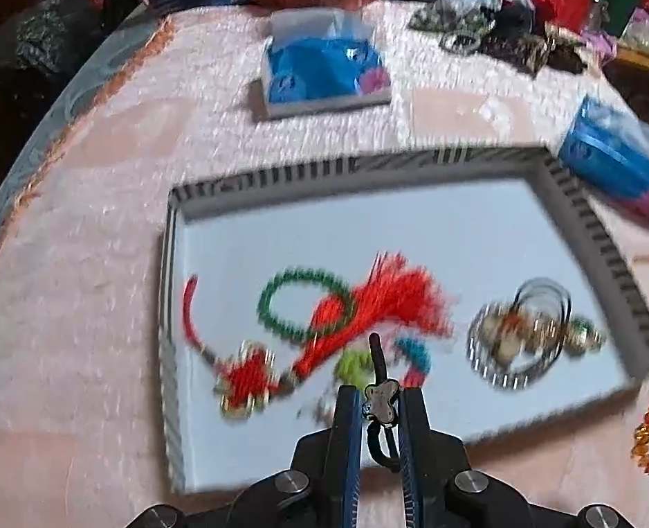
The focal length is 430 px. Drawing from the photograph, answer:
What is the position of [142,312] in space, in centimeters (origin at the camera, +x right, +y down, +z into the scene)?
(-13.6, 3.4, 29.7)

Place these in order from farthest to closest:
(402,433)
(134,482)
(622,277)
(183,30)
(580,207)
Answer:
1. (183,30)
2. (580,207)
3. (622,277)
4. (134,482)
5. (402,433)

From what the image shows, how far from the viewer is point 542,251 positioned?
12.29 inches

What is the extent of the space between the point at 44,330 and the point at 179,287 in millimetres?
129

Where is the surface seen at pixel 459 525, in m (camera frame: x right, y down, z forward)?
(0.024, 0.048, 0.064)

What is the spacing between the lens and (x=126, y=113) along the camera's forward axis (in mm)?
454

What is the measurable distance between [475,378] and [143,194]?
321 mm

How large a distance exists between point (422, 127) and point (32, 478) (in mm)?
460

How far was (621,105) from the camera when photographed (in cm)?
47.3

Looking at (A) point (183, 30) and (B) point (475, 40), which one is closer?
(B) point (475, 40)

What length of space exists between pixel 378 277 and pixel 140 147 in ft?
0.96

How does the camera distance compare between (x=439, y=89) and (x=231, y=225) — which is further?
(x=439, y=89)

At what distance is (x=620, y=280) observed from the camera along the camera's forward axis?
0.27m

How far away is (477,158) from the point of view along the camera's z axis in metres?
0.35

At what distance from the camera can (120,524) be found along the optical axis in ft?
0.68

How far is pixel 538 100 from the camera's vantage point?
1.495 feet

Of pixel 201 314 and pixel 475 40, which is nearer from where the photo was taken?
pixel 201 314

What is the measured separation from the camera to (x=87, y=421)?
248 millimetres

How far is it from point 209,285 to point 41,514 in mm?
213

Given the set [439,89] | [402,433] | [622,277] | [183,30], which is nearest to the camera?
[402,433]

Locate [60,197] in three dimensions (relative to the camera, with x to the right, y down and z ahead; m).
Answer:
(-0.274, -0.073, 0.377)

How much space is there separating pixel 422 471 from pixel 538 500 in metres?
0.20

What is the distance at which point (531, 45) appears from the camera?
0.49m
